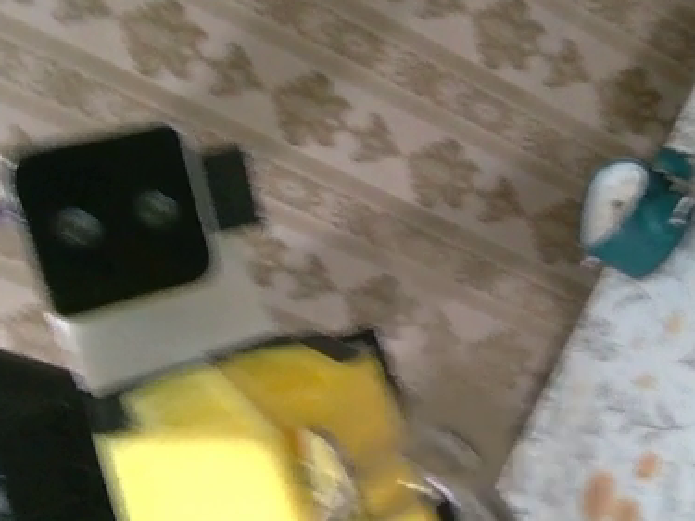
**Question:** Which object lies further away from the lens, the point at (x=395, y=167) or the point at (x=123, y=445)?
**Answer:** the point at (x=395, y=167)

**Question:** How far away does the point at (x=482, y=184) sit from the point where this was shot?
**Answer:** approx. 0.692 m

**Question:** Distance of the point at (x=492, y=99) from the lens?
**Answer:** approx. 0.680 m

